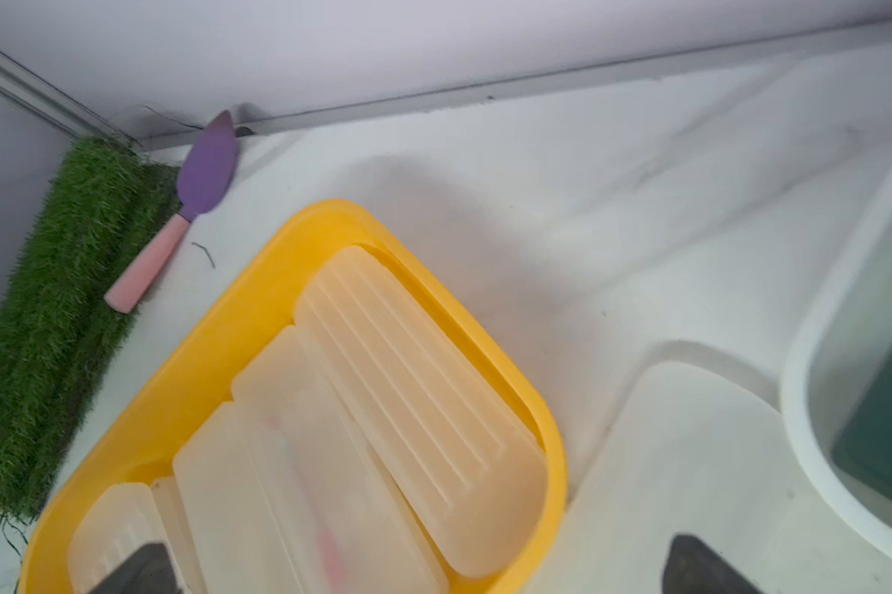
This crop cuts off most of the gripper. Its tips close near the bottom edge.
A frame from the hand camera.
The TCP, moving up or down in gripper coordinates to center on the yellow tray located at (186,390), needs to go 15.6 cm down.
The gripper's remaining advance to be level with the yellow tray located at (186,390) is 24.6 cm.
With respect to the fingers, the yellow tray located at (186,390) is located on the left.
